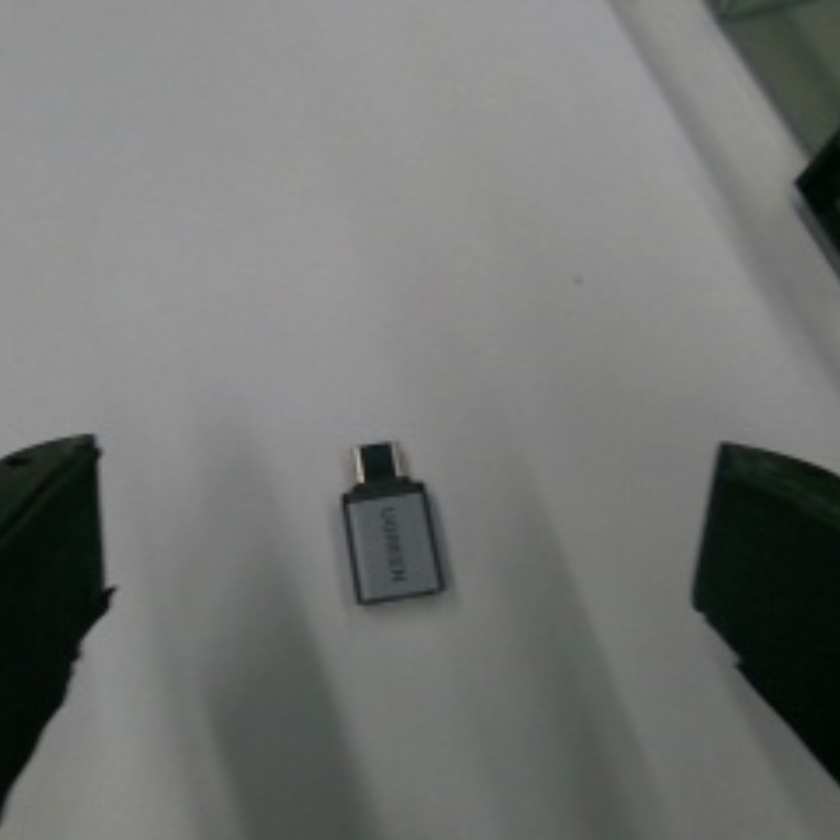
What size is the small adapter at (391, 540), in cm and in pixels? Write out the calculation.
Real size ≈ 2.6 cm
Endpoints: (376, 447), (401, 596)
Apparent size = √((401 - 376)² + (596 - 447)²) = 151 px
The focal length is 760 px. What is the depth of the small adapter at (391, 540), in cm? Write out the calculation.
Distance from the camera = focal length × real size / apparent size = 760 × 2.6 / 151 = 13.1 cm
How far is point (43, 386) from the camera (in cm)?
14.4
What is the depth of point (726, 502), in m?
0.087
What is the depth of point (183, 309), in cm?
14.8
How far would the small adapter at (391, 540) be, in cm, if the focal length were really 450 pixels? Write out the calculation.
Distance from the camera = focal length × real size / apparent size = 450 × 2.6 / 151 = 7.7 cm
